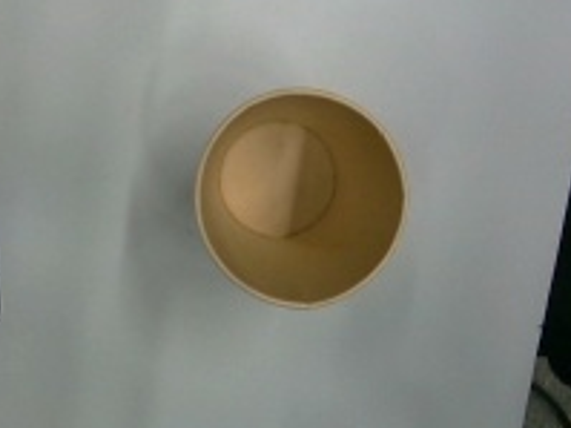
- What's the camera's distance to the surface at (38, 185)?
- 28 cm.
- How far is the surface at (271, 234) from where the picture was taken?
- 29 cm.
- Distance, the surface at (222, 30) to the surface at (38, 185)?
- 11 cm.
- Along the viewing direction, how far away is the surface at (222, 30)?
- 28 cm.
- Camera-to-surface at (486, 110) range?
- 30 cm.
